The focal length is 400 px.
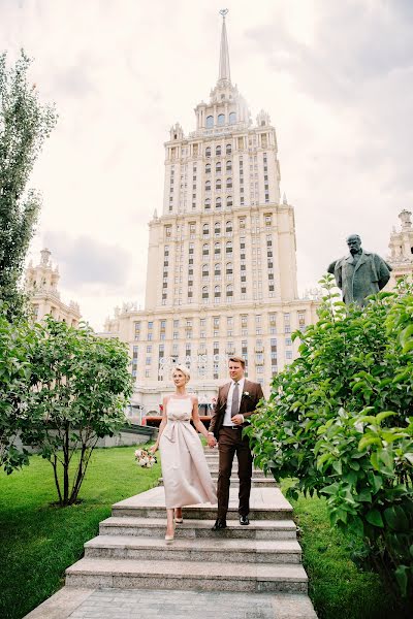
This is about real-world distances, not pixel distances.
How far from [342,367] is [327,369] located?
0.40 feet

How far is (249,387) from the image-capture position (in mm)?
5199

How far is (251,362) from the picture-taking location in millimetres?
64438

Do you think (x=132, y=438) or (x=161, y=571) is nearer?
(x=161, y=571)

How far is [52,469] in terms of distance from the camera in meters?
9.58

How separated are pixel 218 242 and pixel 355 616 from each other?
72.6m

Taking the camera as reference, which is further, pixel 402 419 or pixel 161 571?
pixel 161 571

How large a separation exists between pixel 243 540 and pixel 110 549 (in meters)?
1.55

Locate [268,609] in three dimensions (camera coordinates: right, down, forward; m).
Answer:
(0.54, 2.58, 3.42)

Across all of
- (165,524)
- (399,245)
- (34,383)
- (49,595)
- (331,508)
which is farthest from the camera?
(399,245)

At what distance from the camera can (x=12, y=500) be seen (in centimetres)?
692

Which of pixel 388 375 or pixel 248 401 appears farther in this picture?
pixel 248 401

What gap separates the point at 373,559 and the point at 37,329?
5.33 m

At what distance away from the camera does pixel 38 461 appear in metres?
10.6

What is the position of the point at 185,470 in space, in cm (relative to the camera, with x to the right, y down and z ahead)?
(-26, 202, 497)

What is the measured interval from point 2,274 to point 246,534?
11404 mm

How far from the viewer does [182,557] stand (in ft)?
14.5

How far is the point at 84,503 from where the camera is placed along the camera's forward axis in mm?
6707

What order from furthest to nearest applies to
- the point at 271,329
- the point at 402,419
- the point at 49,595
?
the point at 271,329
the point at 49,595
the point at 402,419

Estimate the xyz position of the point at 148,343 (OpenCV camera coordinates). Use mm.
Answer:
(-10125, 5824, 69062)

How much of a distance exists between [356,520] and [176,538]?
326 centimetres

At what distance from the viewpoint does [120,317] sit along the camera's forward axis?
7262 cm

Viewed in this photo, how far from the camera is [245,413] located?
5008 millimetres
